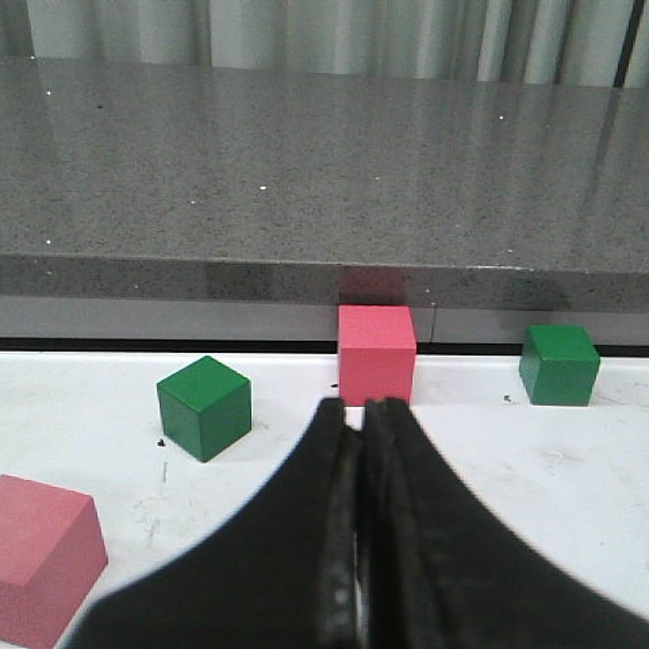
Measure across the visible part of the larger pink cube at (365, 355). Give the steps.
Actual size ≈ 5.9 cm
Edges: (338, 355), (415, 355)
Size in the image = 415 - 338 = 77 px
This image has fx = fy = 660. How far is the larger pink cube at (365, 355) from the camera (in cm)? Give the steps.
Distance from the camera = focal length · actual size / size in the image = 660 · 5.9 / 77 = 50.6 cm
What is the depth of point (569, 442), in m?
0.517
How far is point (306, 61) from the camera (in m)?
1.113
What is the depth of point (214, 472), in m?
0.470
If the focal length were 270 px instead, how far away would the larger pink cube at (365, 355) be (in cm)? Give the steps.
Distance from the camera = focal length · actual size / size in the image = 270 · 5.9 / 77 = 20.7 cm
